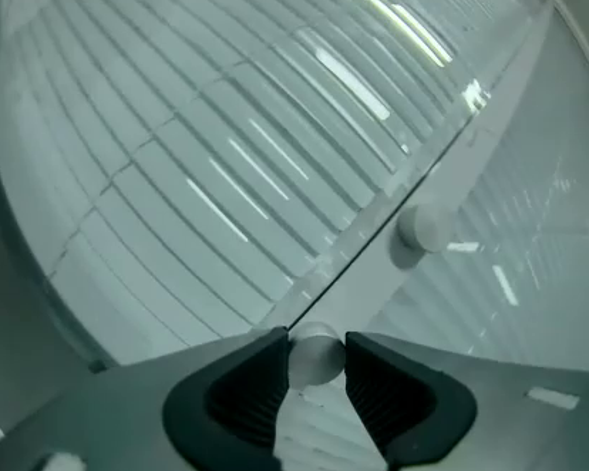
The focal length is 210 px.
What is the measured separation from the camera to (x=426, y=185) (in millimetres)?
119

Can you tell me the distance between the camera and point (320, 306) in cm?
11.4

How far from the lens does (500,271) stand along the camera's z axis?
0.513 ft

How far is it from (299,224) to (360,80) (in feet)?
0.41

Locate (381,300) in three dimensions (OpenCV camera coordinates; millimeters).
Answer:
(50, 39, 116)

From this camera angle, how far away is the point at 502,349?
0.17 metres

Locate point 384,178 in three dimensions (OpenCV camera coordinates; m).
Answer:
(0.068, -0.043, 0.150)

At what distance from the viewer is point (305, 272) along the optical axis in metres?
0.15

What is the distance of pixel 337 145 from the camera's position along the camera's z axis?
0.475ft

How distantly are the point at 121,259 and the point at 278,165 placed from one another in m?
0.13

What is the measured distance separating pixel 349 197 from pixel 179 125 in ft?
0.43

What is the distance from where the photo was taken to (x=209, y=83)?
0.13 m

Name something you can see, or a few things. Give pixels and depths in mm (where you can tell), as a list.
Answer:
- blinds (189, 137): 133 mm
- clear wand (353, 265)

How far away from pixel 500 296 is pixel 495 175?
0.12 metres

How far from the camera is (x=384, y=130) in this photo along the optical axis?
0.484 feet
